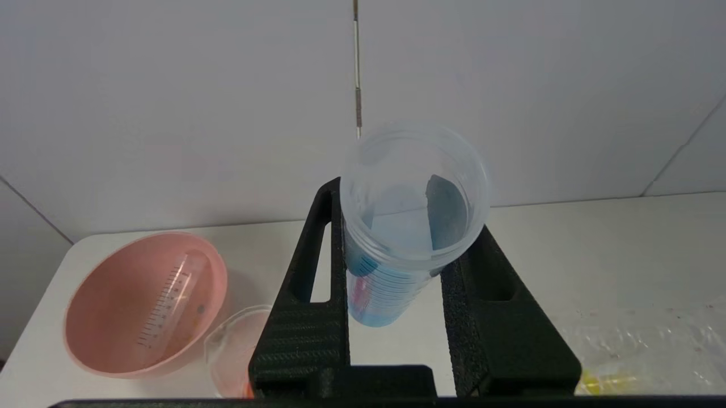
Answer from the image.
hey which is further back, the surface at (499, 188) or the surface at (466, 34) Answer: the surface at (499, 188)
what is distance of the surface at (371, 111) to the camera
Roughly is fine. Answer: 38 cm
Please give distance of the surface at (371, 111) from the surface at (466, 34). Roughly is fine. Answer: 11 cm
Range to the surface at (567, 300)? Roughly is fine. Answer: 42 cm
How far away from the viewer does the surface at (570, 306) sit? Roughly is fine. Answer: 42 cm
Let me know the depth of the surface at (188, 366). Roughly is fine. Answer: 39 cm
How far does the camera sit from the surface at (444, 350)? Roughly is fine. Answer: 39 cm
